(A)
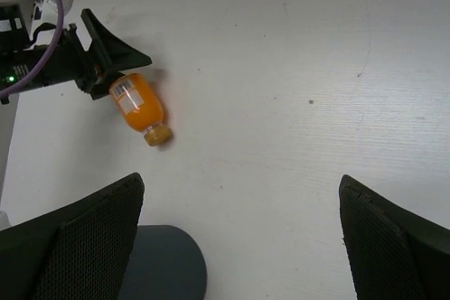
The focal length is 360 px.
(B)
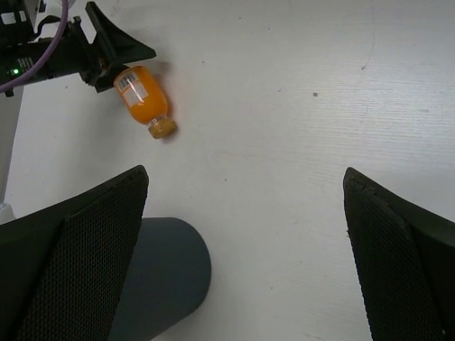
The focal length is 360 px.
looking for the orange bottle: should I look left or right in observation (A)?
Left.
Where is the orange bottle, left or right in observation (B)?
Left.
